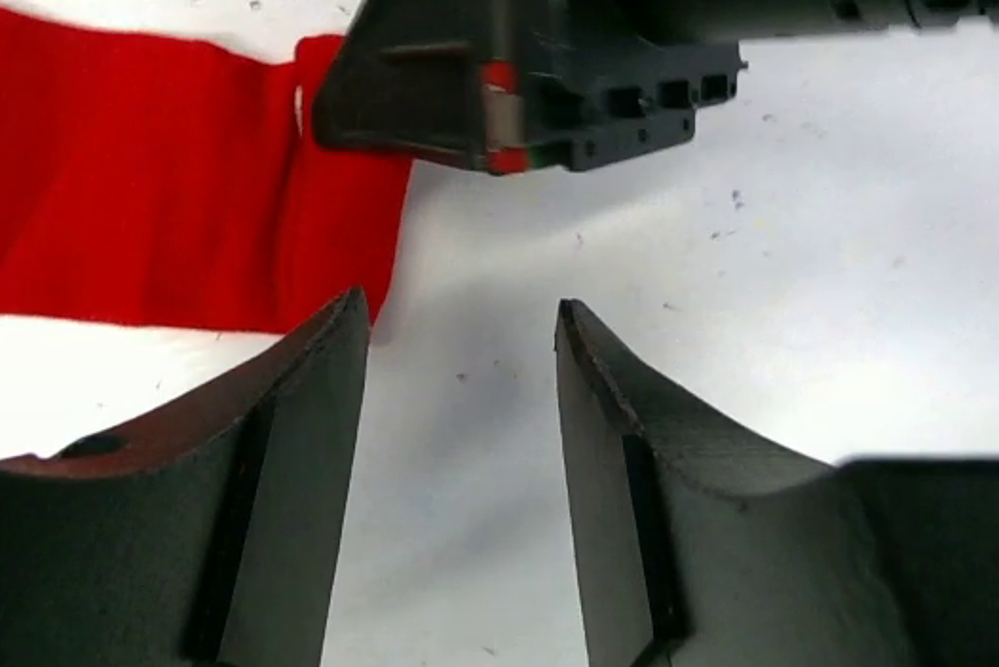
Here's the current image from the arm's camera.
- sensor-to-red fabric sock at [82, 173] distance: 0.197m
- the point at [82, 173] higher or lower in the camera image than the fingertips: higher
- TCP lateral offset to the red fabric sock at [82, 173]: left 0.104m
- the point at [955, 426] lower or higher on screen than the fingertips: lower
